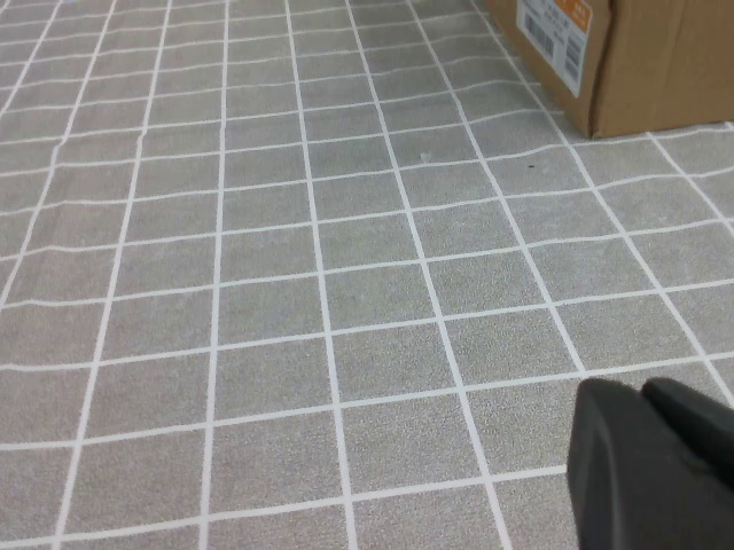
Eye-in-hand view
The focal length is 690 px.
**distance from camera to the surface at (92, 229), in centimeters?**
36.1 cm

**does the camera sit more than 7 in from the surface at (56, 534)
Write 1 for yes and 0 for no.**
1

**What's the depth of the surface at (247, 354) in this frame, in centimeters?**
29.2 cm

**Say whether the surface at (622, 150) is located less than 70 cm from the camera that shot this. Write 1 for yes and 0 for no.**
1

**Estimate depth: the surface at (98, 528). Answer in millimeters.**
238 mm

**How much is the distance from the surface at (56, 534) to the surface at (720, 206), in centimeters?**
32.3 cm

